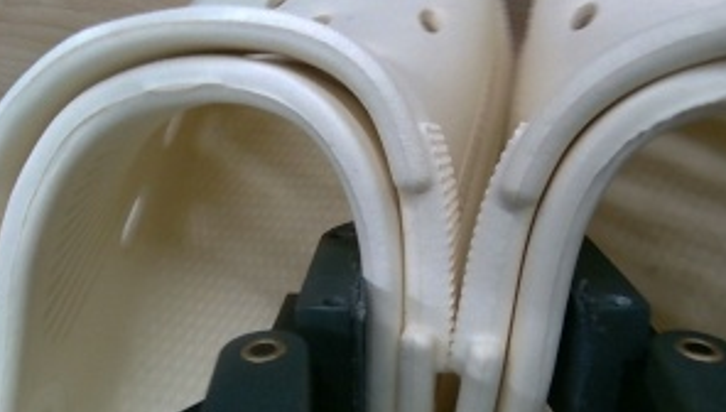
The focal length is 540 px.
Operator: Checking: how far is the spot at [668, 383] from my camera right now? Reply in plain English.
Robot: Roughly 2.4 inches from the viewpoint.
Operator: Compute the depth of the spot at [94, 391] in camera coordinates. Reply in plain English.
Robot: Estimated at 5.8 inches.
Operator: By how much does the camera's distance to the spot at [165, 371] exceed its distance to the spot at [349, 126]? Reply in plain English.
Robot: About 3.5 inches.
